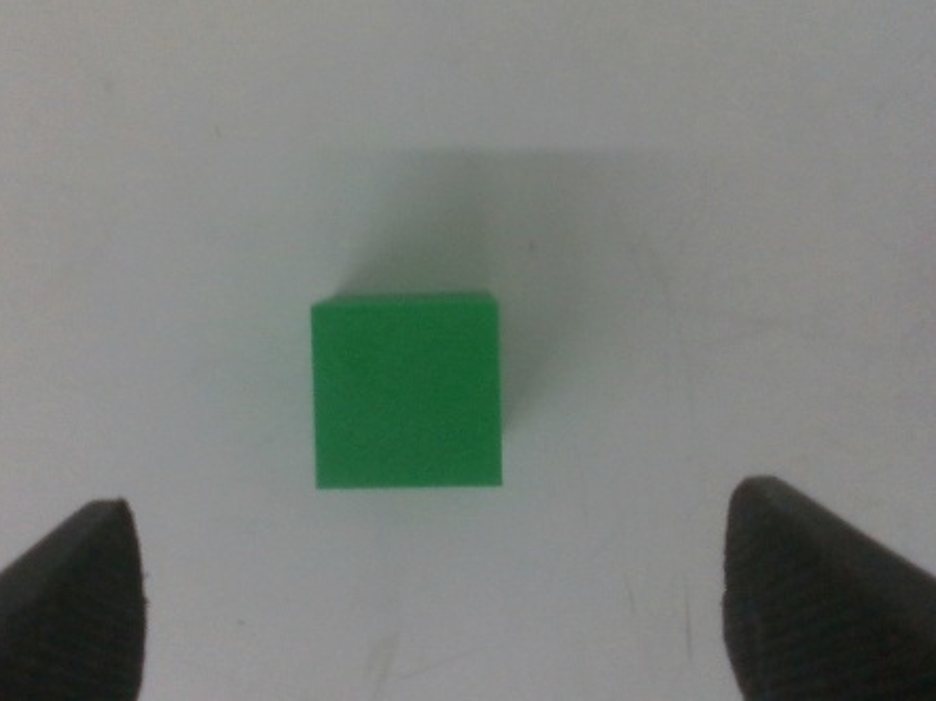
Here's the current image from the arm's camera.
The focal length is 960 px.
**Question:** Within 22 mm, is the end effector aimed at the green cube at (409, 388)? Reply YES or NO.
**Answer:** NO

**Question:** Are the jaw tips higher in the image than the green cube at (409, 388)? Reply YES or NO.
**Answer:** NO.

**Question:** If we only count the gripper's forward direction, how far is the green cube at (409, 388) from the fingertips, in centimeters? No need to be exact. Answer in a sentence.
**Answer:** Ignoring sideways offset, the green cube at (409, 388) is ahead of the fingertips along the approach axis by 12 cm.

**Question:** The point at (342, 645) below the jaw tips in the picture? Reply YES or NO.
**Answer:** YES.

